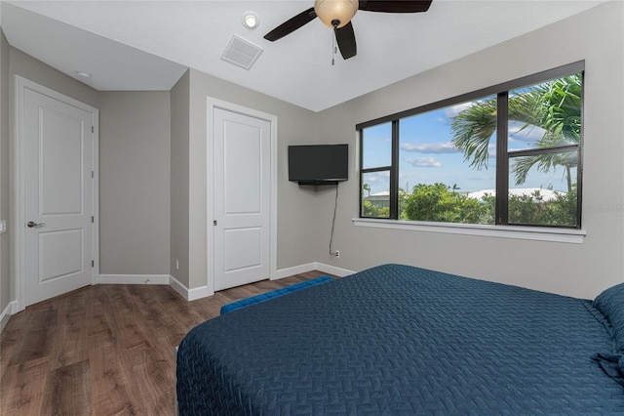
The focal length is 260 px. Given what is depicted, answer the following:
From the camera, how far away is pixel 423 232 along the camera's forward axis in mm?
2973

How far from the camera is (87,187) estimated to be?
3.32 m

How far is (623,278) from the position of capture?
6.05 feet

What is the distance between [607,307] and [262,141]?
3.45 metres

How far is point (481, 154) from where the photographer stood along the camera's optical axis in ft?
8.82

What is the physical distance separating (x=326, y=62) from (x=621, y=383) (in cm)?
330

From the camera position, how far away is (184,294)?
3.02 metres

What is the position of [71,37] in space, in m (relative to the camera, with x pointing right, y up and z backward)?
(-2.24, 1.58, -2.41)

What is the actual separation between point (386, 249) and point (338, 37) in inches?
94.0

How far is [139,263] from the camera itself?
3508 millimetres

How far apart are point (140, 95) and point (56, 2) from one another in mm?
1430

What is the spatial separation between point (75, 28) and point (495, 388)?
12.1ft

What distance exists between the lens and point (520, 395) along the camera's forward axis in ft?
2.08

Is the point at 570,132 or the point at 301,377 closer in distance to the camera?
the point at 301,377

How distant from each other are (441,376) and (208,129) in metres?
3.15

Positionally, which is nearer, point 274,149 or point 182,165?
point 182,165

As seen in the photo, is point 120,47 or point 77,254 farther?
point 77,254

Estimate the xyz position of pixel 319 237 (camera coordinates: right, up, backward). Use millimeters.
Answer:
(118, -481, -4188)

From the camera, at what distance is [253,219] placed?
356cm

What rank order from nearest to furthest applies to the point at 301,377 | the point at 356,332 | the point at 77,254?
the point at 301,377, the point at 356,332, the point at 77,254

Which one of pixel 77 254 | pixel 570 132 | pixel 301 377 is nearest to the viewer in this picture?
pixel 301 377

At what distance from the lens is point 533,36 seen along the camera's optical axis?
2248mm

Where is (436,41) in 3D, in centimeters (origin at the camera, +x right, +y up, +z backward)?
(123, 165, -256)
